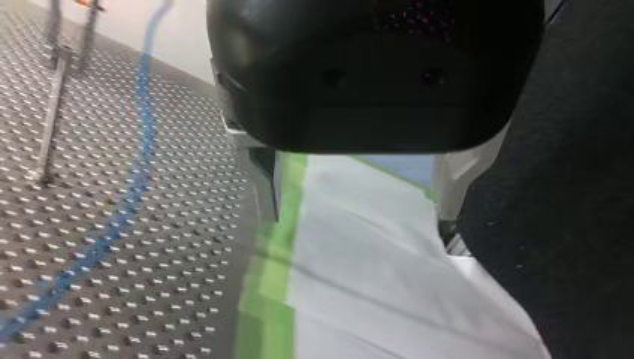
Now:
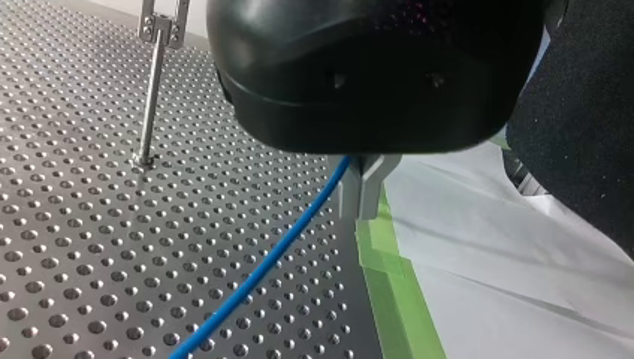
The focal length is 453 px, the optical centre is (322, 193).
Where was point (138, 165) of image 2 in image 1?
[35, 182]
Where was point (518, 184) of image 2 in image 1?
[447, 242]
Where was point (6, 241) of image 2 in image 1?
out of view
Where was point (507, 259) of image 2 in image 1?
[402, 318]
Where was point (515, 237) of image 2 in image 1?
[421, 296]
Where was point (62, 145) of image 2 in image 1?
out of view
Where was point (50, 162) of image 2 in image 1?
out of view
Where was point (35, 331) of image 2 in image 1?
out of view
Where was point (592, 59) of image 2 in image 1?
[525, 133]
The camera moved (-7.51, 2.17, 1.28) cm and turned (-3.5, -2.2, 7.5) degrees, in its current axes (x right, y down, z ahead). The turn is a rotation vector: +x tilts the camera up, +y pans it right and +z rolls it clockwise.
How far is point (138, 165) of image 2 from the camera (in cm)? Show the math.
Same point in image 1: (35, 182)
Lens distortion: small
With the camera's turn undone = (35, 182) rotated by (3.5, 2.2, -7.5) degrees = (58, 191)
Parallax in x = 58 - 138 = -80 px
Pixels from centre = 58 - 322 = -264 px
Depth = (focal length * move right - pixels from centre * move ahead) / parallax = (453 * (-7.51) - (-264) * 1.28) / (-80) = (-3402.03 - (-337.92)) / (-80) = -3064.11 / (-80) = 38.3 cm
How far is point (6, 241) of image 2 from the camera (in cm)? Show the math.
Same point in image 1: out of view, so can't triangulate
Estimated depth ≈ 28.0 cm
